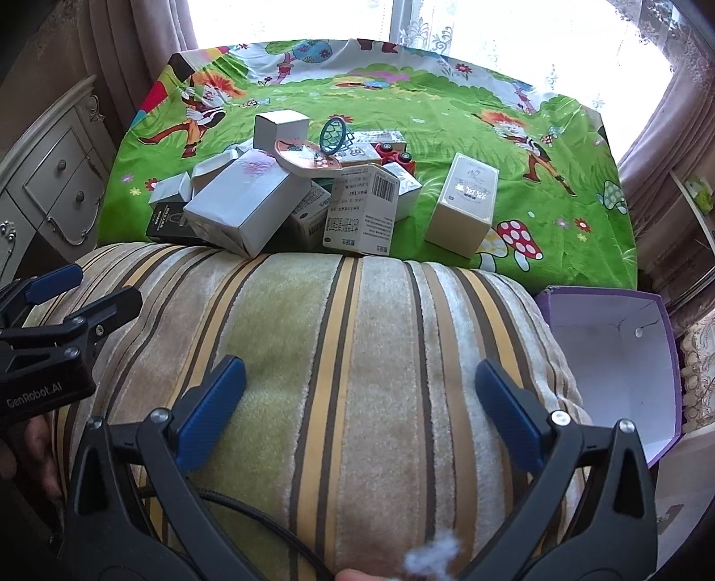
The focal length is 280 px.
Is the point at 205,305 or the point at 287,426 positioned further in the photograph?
the point at 205,305

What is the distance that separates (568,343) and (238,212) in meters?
0.414

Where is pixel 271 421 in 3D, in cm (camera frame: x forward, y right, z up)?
(9.1, -3.5, -5.5)

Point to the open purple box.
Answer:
(617, 358)

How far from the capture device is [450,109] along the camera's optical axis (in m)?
0.438

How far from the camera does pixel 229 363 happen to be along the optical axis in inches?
3.82

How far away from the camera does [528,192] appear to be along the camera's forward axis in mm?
320

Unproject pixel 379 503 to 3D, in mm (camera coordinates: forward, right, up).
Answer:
(67, 6, -74)

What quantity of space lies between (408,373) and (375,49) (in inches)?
28.73

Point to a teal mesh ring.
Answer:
(333, 134)

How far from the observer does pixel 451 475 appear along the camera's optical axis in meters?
0.074

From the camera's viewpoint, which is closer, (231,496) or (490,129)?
(231,496)

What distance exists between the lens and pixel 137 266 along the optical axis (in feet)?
0.517

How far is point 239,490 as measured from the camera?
0.067 meters

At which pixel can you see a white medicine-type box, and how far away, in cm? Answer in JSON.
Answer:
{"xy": [362, 210], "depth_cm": 20.4}

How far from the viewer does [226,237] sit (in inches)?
6.85

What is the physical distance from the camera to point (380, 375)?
108 mm

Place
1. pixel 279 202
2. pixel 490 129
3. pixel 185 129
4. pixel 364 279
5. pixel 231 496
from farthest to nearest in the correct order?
pixel 490 129 → pixel 185 129 → pixel 279 202 → pixel 364 279 → pixel 231 496

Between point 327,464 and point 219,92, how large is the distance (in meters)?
0.605

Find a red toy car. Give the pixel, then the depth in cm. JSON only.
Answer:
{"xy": [393, 154], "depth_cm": 27.9}

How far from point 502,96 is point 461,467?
28.65 inches
